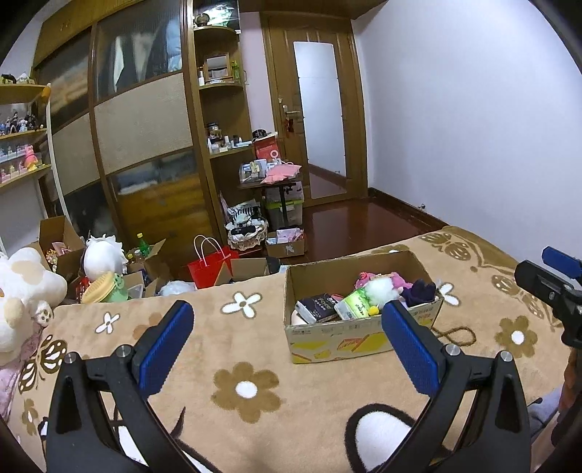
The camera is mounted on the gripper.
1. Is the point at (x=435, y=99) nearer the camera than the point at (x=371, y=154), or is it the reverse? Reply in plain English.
Looking at the point at (x=435, y=99) and the point at (x=371, y=154), the camera sits closer to the point at (x=435, y=99).
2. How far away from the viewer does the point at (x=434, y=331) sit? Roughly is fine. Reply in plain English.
In this image, the depth of the point at (x=434, y=331) is roughly 32 cm.
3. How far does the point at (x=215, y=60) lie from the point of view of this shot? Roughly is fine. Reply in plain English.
Along the camera's viewing axis, the point at (x=215, y=60) is 109 cm out.
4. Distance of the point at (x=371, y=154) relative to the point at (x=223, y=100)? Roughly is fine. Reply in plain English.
The distance separating the point at (x=223, y=100) and the point at (x=371, y=154) is roughly 154 cm.
